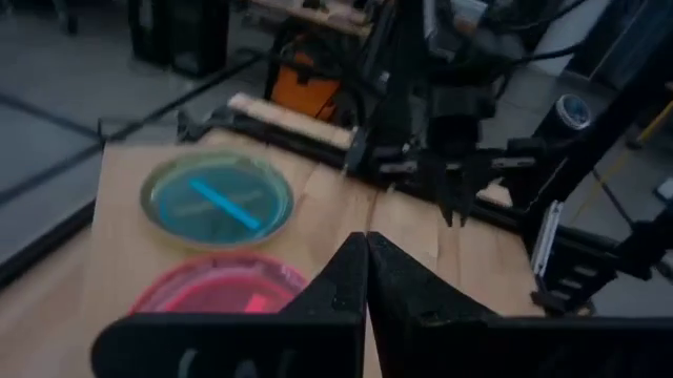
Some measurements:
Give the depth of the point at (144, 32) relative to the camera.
247.7 cm
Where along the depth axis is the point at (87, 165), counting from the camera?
162.8 cm
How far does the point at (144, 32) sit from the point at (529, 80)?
507.0 cm
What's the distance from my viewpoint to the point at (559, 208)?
67.6 cm
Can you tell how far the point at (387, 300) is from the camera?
7.8 cm
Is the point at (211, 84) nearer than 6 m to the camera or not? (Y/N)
Y
